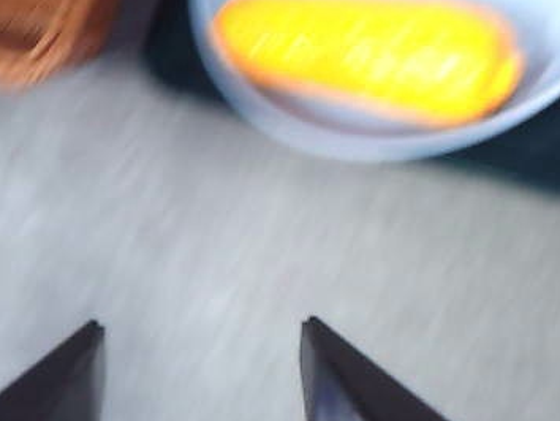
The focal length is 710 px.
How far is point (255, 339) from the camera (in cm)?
32.4
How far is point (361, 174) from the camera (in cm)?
31.9
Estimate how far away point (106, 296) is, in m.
0.369
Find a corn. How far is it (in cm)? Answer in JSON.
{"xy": [429, 60], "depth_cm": 27.0}
